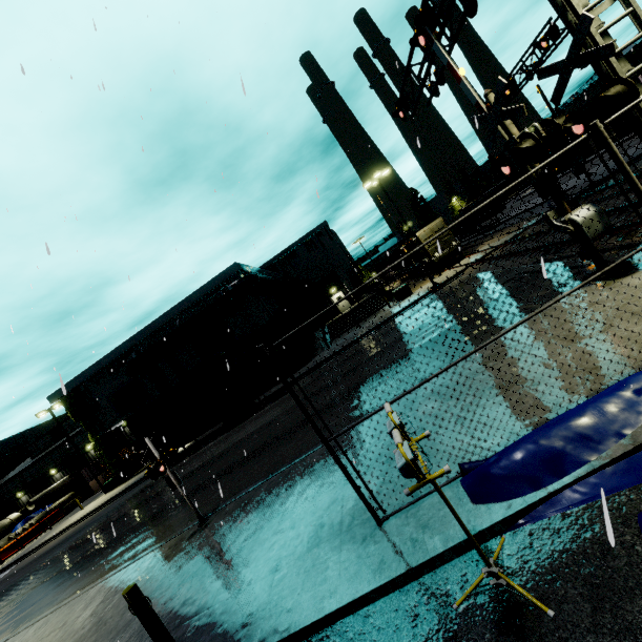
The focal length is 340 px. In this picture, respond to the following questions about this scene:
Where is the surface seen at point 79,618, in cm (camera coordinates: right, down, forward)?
(-612, 752, 859)

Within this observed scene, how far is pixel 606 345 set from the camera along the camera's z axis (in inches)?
216

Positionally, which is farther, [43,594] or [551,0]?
[43,594]

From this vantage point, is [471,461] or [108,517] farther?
[108,517]

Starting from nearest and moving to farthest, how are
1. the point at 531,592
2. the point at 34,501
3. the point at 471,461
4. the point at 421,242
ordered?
the point at 531,592 → the point at 471,461 → the point at 421,242 → the point at 34,501

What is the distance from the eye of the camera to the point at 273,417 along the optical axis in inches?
716

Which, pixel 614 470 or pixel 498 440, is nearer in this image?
pixel 614 470

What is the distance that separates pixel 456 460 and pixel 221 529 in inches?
244

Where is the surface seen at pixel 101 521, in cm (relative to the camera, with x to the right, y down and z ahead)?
(-1403, 1281, 2161)

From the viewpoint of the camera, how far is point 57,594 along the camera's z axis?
12811 mm

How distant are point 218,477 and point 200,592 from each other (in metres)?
8.11

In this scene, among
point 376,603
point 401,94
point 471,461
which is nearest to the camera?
point 376,603

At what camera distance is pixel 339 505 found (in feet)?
19.6

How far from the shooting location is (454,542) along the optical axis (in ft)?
12.7

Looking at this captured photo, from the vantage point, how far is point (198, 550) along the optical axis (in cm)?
796

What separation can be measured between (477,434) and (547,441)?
1448 mm

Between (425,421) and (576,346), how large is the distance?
119 inches

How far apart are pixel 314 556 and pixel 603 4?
434 inches

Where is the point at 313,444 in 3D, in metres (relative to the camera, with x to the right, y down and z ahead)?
(-0.23, 3.84, 10.49)

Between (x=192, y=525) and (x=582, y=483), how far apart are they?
382 inches

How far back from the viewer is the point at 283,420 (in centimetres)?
1610

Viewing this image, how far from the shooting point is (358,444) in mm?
7801

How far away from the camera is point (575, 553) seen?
3164 millimetres
